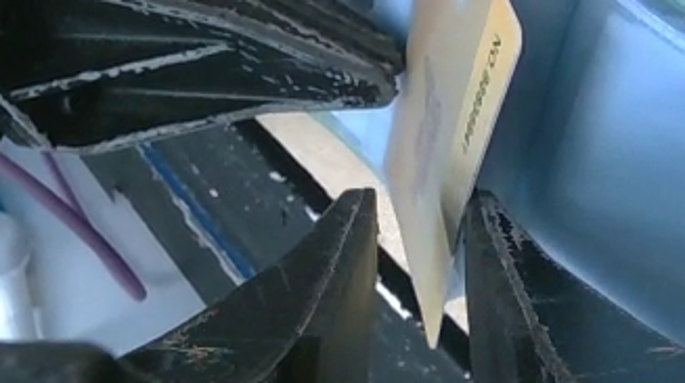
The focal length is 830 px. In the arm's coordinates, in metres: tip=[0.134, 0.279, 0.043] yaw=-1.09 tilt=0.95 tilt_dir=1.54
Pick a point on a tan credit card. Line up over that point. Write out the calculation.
Tan credit card: at (463, 42)
Going straight down, the gripper lands at: (441, 196)
Error right in the picture ≈ 0.001 m
Error up in the picture ≈ 0.030 m
Picture right, in the arm's axes = (cos(yaw), sin(yaw)) = (cos(-1.09), sin(-1.09)) = (0.462, -0.887)
Picture up, in the arm's axes = (-sin(yaw), cos(yaw)) = (0.887, 0.462)
Move = error right * picture right + error up * picture up = 0.001 * (0.462, -0.887) + 0.030 * (0.887, 0.462) = (0.027, 0.013) m
Target = tip + move = (0.134, 0.279) + (0.027, 0.013) = (0.161, 0.292) m
Distance to move = sqrt(0.027^2 + 0.013^2) = 0.030 m
Lined up before the move (within 0.02 m)? 0.030 >= 0.02, so no
